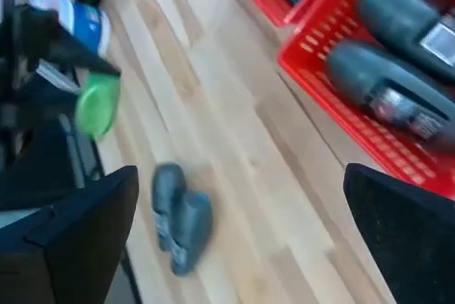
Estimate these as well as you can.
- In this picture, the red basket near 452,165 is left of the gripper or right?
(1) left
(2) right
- 2
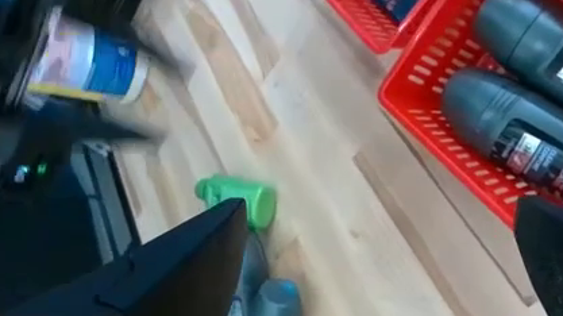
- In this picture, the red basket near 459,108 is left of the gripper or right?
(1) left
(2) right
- 2
